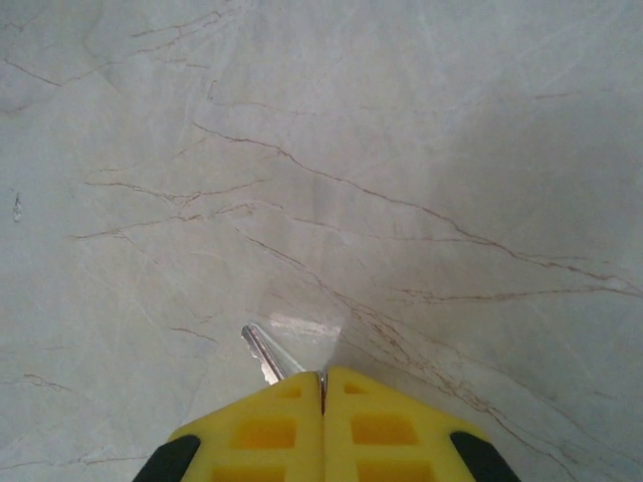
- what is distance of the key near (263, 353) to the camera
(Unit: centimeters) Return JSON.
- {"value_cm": 10.7}
